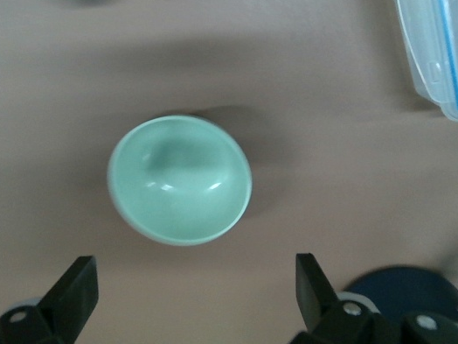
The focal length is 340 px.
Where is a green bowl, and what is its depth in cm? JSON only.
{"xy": [179, 175], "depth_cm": 37.1}
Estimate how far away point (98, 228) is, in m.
0.405
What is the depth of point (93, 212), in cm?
39.8
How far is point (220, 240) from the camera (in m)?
0.400
